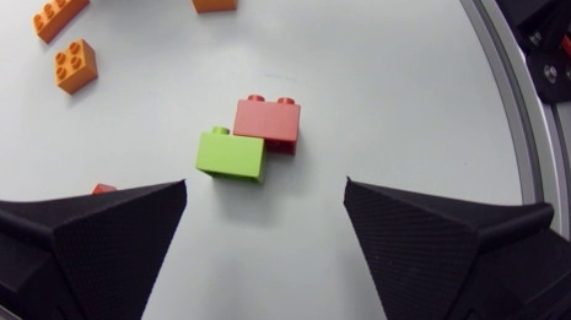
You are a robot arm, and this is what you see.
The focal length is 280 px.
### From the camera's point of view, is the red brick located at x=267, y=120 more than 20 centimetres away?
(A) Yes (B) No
(B)

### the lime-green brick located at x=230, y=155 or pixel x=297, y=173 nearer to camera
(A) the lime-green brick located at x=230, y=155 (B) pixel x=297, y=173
(A)

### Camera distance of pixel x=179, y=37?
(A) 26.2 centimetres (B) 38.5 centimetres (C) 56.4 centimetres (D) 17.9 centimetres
(D)

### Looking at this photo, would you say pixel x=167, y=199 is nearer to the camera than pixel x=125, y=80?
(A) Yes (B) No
(A)

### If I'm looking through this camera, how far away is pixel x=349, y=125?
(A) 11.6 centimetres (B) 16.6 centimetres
(B)

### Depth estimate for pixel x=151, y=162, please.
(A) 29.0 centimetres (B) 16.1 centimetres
(B)

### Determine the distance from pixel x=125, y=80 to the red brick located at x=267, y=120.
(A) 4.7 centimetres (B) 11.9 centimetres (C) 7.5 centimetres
(B)

